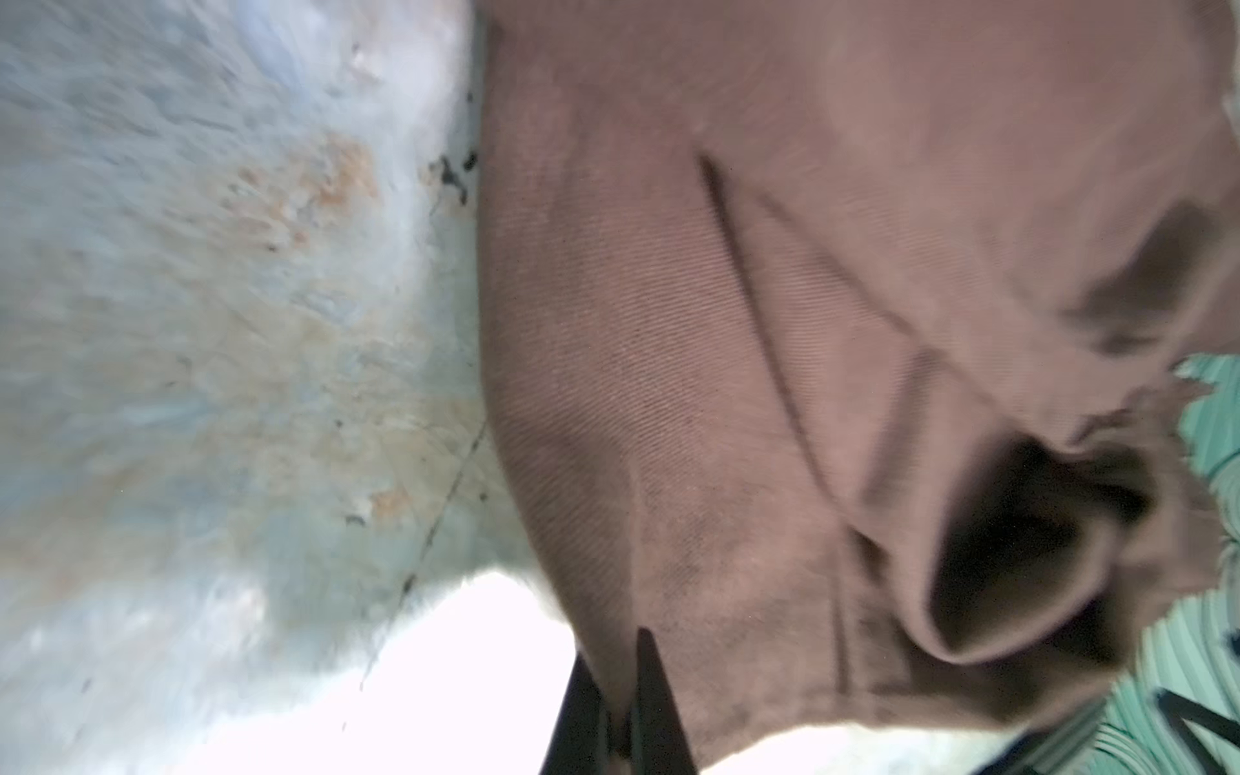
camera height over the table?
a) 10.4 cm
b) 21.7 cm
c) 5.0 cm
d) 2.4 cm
a) 10.4 cm
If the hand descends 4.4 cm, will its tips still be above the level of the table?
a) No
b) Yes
a) No
